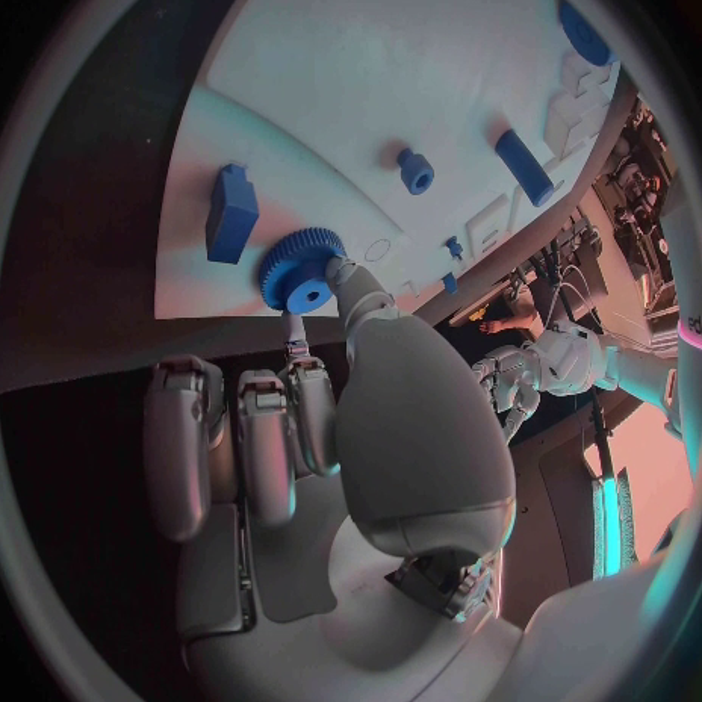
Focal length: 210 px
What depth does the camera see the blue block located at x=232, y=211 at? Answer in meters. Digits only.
0.050
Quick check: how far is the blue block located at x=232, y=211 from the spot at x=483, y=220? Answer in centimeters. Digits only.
21.5
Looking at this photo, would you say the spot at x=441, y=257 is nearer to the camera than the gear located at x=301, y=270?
No.
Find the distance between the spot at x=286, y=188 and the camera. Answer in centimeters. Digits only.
7.7
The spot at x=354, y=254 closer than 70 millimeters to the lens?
No.
